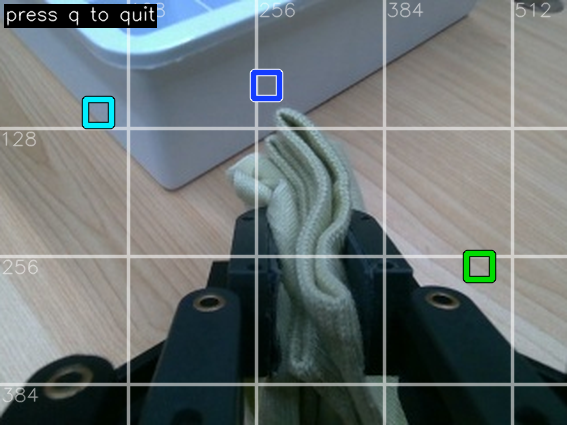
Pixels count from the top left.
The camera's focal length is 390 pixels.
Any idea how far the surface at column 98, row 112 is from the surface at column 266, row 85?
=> 8 centimeters.
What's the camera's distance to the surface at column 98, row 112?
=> 19 centimeters.
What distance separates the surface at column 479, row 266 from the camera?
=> 17 centimeters.
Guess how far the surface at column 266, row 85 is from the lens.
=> 18 centimeters.
